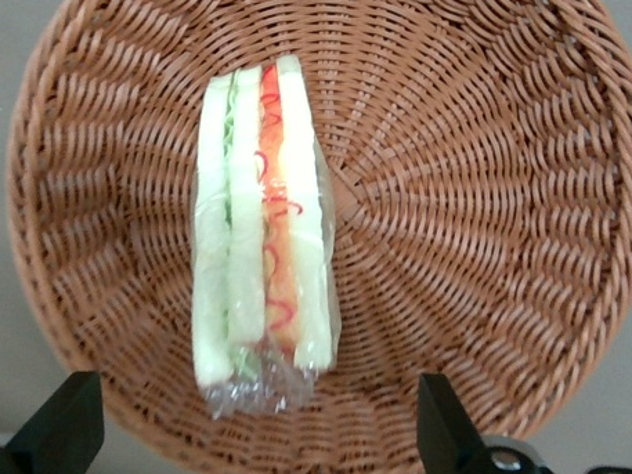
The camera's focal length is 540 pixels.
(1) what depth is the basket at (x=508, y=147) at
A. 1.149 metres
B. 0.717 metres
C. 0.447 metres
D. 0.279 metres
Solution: D
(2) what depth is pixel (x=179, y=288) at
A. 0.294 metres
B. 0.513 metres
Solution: A
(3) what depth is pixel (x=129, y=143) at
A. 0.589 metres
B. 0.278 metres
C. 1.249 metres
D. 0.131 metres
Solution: B
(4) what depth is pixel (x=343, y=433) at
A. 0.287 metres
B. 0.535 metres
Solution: A
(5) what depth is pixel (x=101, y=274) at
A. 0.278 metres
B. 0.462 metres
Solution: A
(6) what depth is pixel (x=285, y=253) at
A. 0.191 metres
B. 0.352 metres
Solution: A
